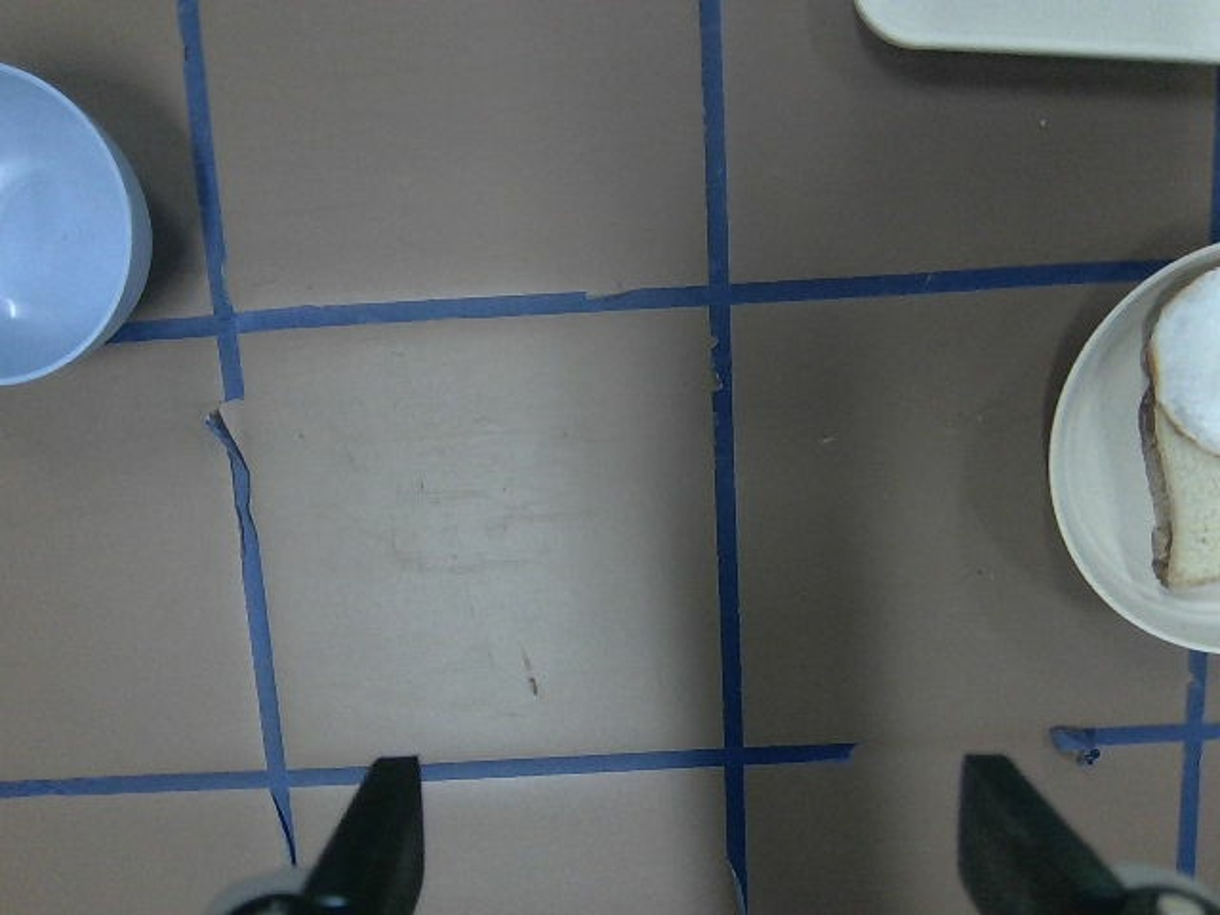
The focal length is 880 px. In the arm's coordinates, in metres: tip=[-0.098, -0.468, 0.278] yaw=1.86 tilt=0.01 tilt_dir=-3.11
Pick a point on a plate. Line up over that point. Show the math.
Plate: pixel (1098, 481)
Where the gripper would land: (643, 515)
Error right in the picture ≈ 0.223 m
Error up in the picture ≈ 0.014 m
Picture right, in the arm's axes = (cos(yaw), sin(yaw)) = (cos(1.86), sin(1.86)) = (-0.285, 0.958)
Picture up, in the arm's axes = (-sin(yaw), cos(yaw)) = (-0.958, -0.285)
Move = error right × picture right + error up × picture up = 0.223 × (-0.285, 0.958) + 0.014 × (-0.958, -0.285) = (-0.077, 0.210) m
Goal = tip + move = (-0.098, -0.468) + (-0.077, 0.210) = (-0.175, -0.258) m
Distance to move = √((-0.077)² + 0.210²) = 0.224 m
Lined up before the move (within 0.02 m)? 0.224 ≥ 0.02, so no
